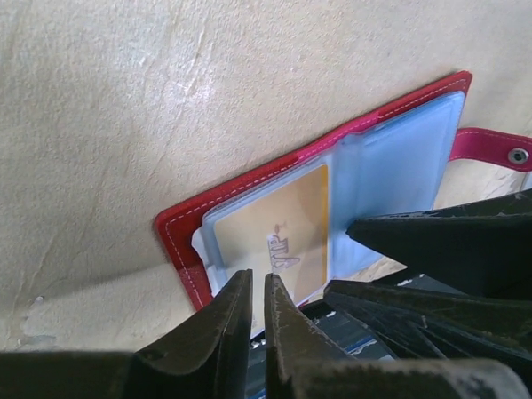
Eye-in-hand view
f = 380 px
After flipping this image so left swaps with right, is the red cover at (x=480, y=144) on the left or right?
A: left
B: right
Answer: A
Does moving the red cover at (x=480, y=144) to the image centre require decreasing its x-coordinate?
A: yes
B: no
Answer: A
